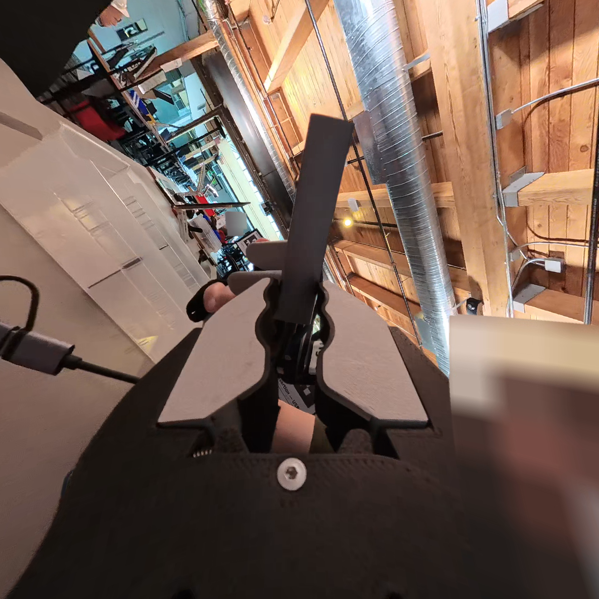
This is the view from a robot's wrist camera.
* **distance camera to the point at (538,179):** 215.1cm
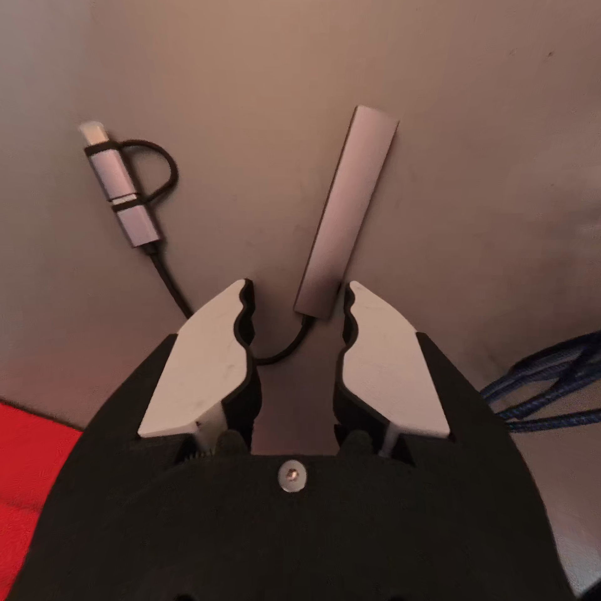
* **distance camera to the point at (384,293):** 14.8cm
